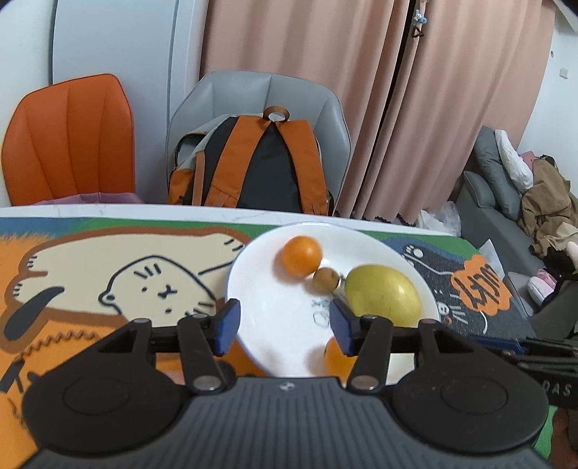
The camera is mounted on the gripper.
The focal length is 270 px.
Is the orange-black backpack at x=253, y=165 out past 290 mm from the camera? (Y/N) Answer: Y
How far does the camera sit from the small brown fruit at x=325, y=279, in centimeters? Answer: Roughly 26.8 cm.
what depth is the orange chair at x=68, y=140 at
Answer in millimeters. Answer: Looks like 614 mm.
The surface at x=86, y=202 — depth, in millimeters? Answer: Looks like 723 mm.
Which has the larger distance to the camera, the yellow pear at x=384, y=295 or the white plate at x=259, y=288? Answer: The white plate is more distant.
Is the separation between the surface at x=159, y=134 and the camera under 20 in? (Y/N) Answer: N
